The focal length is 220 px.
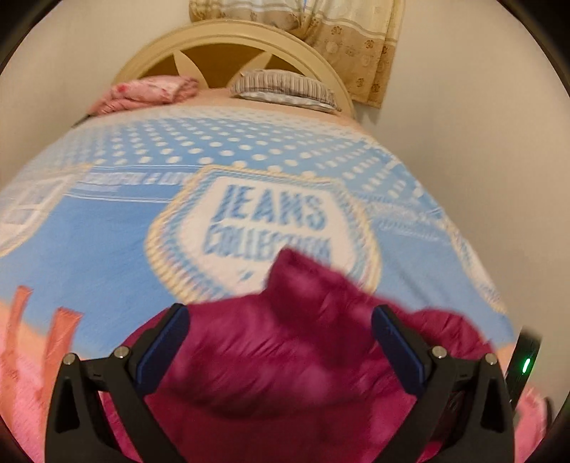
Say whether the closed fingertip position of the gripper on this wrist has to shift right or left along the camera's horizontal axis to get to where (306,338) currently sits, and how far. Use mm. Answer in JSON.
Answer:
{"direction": "right", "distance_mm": 26}

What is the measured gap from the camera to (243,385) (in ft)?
0.49

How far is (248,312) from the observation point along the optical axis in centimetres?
19.6

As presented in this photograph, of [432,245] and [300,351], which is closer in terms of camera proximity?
[300,351]

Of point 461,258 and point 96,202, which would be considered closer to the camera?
point 96,202

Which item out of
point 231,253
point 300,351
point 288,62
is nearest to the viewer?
point 300,351

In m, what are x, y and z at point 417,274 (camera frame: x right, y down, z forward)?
(0.228, 0.052, 0.300)

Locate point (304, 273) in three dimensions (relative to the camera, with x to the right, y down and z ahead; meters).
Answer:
(0.026, 0.030, 0.208)

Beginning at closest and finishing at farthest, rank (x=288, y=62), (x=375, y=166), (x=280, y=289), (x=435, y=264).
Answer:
1. (x=280, y=289)
2. (x=435, y=264)
3. (x=375, y=166)
4. (x=288, y=62)

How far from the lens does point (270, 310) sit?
0.20 metres

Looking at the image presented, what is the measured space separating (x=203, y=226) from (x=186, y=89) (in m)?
1.09

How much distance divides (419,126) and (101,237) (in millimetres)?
2134

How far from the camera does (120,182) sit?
1.100ft

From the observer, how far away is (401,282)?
0.924 ft

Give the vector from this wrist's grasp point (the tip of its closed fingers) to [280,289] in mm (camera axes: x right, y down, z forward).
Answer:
(3, 11, 78)

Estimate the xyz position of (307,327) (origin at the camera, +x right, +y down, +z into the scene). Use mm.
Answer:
(27, 78, 187)

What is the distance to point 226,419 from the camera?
0.405ft

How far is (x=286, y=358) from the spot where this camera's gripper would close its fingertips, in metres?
0.08

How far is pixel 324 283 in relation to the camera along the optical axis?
19.9 cm

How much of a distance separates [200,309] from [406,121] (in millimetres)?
1980

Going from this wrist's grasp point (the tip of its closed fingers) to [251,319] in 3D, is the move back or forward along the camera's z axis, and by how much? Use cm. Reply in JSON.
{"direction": "forward", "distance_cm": 6.2}

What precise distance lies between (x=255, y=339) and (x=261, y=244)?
13.7 centimetres

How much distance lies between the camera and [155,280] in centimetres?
22.0

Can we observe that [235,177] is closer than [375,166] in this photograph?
Yes

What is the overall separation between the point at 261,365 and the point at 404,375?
13.0 centimetres

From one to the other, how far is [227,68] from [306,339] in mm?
1567

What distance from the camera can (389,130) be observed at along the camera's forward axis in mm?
1459
